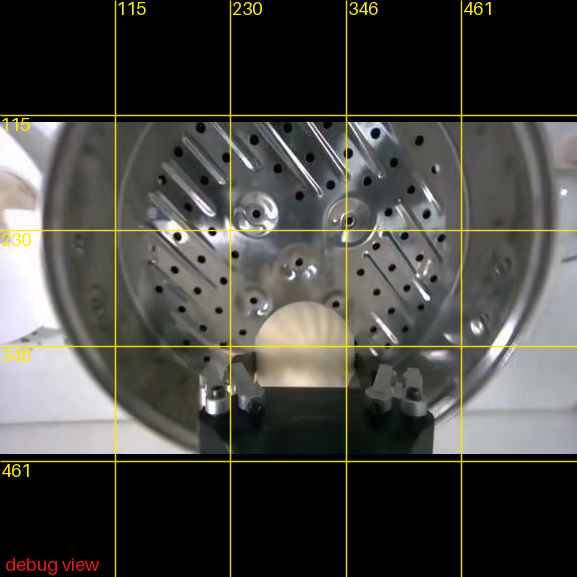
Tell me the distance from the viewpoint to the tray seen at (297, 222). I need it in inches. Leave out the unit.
9.0
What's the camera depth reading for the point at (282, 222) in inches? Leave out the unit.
9.0
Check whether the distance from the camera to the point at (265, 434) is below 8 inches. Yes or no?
yes
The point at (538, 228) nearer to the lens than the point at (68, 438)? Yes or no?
yes
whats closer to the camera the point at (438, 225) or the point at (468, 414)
point at (438, 225)
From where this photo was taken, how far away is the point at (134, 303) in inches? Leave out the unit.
9.4
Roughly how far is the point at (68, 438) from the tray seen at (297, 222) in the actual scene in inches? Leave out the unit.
19.7
